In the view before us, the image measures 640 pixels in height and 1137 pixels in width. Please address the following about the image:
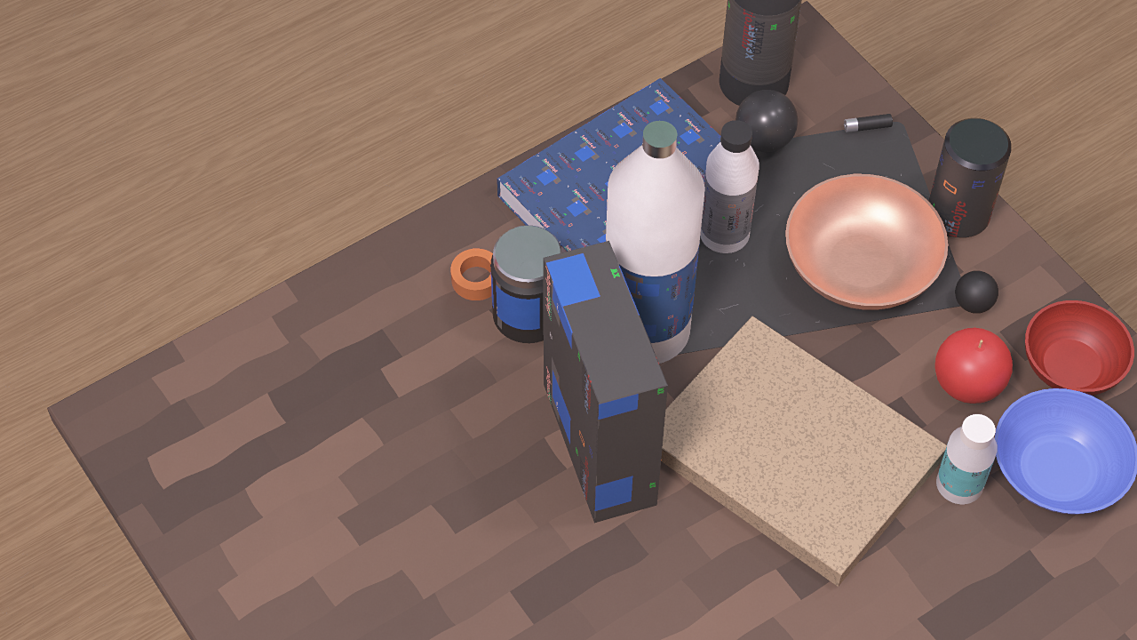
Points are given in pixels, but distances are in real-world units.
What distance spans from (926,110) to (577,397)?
1648 millimetres

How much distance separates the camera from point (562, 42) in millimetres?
3415

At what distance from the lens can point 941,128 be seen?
3.321 m

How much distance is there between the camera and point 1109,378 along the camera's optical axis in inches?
79.40

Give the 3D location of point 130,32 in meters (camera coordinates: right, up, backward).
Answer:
(-0.728, 0.477, -3.420)

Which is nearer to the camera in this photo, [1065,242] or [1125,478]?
[1125,478]

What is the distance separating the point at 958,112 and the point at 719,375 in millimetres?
1478

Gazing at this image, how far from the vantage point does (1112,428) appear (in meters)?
1.969

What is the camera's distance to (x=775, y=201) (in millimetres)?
2147

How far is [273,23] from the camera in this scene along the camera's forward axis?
3433mm

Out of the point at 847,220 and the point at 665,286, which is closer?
the point at 665,286

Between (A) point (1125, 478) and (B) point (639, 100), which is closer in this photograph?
(A) point (1125, 478)

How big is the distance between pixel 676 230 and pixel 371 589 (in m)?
0.434

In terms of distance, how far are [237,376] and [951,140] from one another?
743 millimetres

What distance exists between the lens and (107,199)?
3.231m

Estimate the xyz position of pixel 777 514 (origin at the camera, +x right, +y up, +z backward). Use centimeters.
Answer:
(19.5, -18.1, -191.7)

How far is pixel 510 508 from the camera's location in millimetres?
1948
